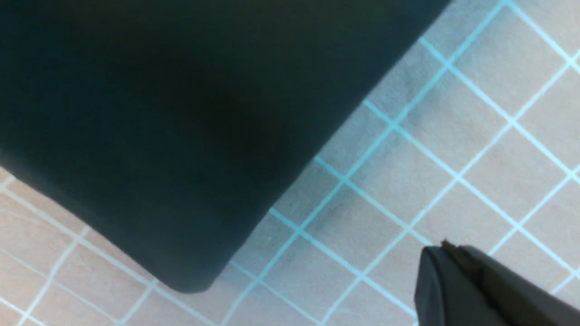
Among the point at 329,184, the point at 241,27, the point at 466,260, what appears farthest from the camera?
the point at 329,184

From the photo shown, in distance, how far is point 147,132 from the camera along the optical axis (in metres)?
0.195

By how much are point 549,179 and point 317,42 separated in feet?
0.484

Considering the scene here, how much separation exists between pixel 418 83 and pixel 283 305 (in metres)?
0.150

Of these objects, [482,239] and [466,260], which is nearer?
[466,260]

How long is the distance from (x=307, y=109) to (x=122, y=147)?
90mm

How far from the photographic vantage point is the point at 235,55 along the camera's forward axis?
187 mm

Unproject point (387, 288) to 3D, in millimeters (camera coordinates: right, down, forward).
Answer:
(53, 70, 245)

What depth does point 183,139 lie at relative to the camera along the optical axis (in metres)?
0.196

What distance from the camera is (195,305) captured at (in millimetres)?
251

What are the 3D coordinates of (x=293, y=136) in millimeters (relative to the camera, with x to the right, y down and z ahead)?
(-2, -16, 196)

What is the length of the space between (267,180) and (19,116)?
0.393ft

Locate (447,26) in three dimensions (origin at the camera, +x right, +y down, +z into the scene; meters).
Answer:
(0.074, -0.071, 0.204)

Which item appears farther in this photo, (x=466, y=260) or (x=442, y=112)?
(x=442, y=112)

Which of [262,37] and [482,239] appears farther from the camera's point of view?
[482,239]

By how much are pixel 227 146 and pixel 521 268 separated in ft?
0.598

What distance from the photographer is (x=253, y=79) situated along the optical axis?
0.622ft

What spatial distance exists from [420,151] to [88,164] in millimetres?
169

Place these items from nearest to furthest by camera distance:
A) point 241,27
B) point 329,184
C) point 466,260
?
point 466,260 → point 241,27 → point 329,184

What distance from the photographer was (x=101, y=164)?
19.9cm

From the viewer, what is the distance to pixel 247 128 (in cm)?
19.5

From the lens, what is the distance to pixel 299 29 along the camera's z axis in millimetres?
185

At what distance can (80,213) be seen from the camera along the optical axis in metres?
0.209
